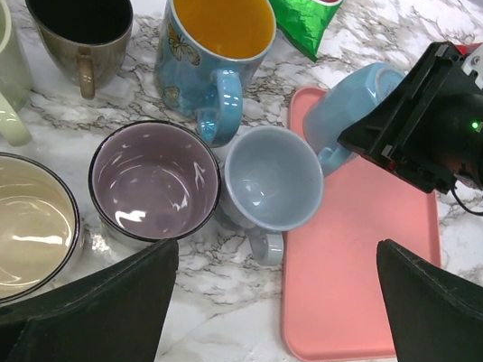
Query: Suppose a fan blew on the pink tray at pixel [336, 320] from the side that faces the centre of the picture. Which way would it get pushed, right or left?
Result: Right
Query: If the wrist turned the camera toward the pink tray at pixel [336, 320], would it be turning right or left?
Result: Right
